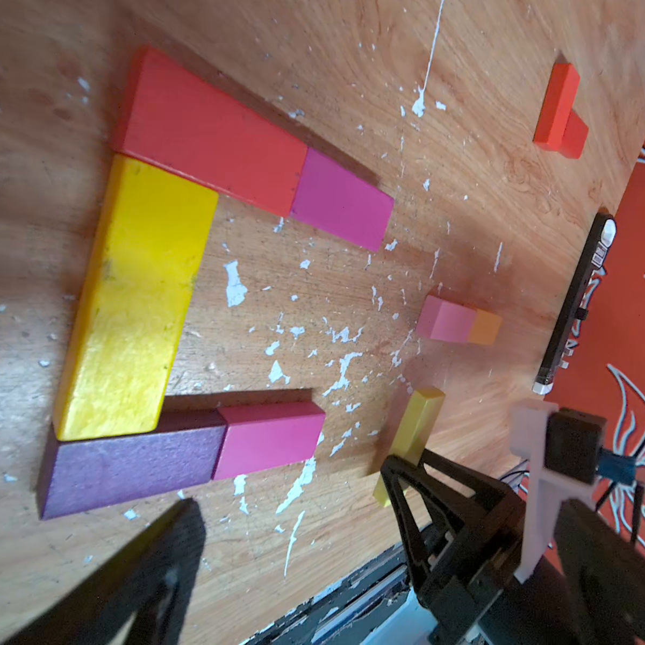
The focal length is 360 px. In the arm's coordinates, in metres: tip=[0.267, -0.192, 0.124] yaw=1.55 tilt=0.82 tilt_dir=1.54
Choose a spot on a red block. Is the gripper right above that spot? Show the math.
Red block: pixel (214, 141)
Where the gripper would land: (203, 356)
Gap right in the picture ~ 0.015 m
Gap up in the picture ~ 0.081 m
Picture right, in the arm's axes = (cos(yaw), sin(yaw)) = (cos(1.55), sin(1.55)) = (0.021, 1.000)
Picture up, in the arm's axes = (-sin(yaw), cos(yaw)) = (-1.000, 0.021)
Move = gap right * picture right + gap up * picture up = 0.015 * (0.021, 1.000) + 0.081 * (-1.000, 0.021) = (-0.081, 0.017) m
Target = tip + move = (0.267, -0.192) + (-0.081, 0.017) = (0.186, -0.175) m
Distance to move = sqrt((-0.081)**2 + 0.017**2) = 0.083 m
Lined up (within 0.02 m)? 0.083 >= 0.02, so no
